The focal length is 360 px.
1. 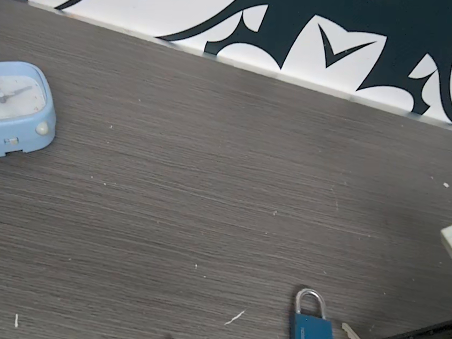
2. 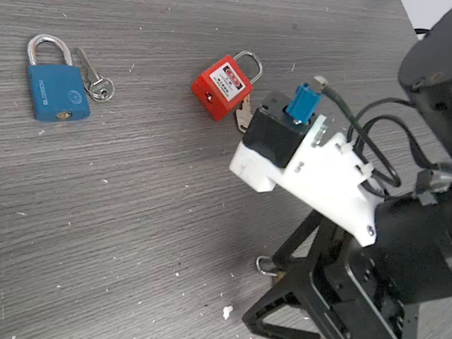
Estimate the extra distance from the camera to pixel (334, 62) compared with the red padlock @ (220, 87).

Around 0.17 m deeper.

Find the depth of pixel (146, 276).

I'd estimate 0.25 m.

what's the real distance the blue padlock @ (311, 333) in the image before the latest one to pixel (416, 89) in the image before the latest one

My estimate is 0.43 m.

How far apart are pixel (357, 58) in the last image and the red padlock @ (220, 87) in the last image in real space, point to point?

Close to 0.28 m.

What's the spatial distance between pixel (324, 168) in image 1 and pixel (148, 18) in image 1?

Looks like 0.31 m.

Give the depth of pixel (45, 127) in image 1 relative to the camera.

The depth is 0.32 m.

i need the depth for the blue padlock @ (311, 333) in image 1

It's 0.33 m away.

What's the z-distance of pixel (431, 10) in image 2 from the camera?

Roughly 0.72 m from the viewpoint.

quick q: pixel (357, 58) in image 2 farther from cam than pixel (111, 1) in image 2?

Yes

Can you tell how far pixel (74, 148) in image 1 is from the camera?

Somewhere near 0.37 m.

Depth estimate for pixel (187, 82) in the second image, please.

Somewhere near 0.34 m.

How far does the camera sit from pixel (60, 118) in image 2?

0.25 m or so.

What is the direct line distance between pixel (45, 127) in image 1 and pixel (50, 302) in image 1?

Close to 0.15 m.

